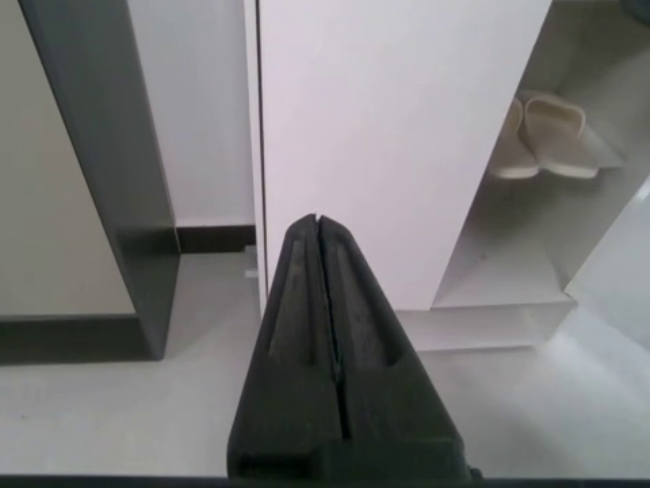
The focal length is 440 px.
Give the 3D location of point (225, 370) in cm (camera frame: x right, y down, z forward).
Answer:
(-19.3, 24.5, 83.5)

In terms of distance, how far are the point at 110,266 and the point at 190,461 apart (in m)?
0.357

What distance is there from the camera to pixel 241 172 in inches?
35.81

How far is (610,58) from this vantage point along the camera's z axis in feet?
2.430

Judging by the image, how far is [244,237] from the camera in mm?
1023

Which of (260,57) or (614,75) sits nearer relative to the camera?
(260,57)

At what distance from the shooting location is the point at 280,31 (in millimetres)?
433

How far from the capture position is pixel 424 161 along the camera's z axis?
0.563 meters

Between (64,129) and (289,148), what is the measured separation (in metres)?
0.256

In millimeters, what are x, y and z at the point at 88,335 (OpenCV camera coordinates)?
(-427, 165, 756)

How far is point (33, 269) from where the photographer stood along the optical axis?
613 millimetres

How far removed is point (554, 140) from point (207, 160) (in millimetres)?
610

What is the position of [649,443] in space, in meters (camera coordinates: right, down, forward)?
(0.568, 0.352, 0.826)

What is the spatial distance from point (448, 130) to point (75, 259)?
0.535 meters

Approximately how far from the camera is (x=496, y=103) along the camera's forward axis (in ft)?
1.696

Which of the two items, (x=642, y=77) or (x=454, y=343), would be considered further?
(x=454, y=343)

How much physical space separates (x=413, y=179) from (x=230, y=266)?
0.549m

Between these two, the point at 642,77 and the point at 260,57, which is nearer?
the point at 260,57

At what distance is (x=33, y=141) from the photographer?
47.4 cm

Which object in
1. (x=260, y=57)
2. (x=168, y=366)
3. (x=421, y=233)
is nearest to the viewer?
(x=260, y=57)

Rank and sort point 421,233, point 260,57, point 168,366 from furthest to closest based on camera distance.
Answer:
point 168,366 > point 421,233 > point 260,57

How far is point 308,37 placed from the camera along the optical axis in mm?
440

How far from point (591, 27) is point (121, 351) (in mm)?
996
